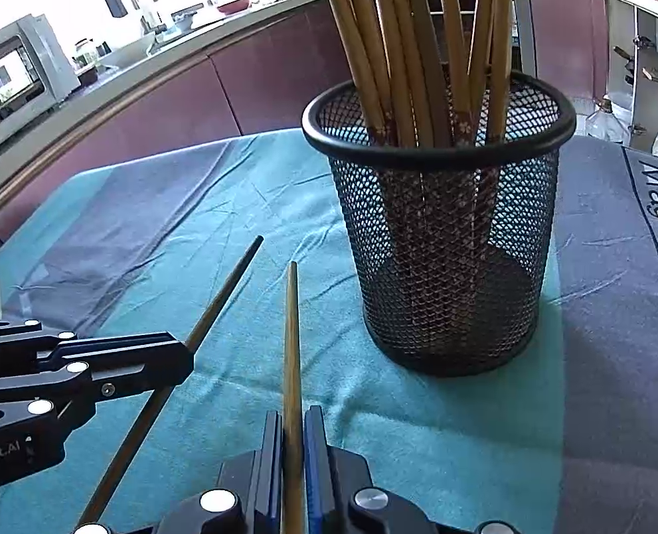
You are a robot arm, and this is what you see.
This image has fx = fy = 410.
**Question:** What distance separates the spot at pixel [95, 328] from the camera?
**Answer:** around 8.8 in

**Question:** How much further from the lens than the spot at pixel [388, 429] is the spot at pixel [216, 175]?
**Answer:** around 7.3 in

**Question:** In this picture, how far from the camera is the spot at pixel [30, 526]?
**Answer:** around 4.9 in

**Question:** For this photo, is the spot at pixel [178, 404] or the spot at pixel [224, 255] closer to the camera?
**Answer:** the spot at pixel [178, 404]

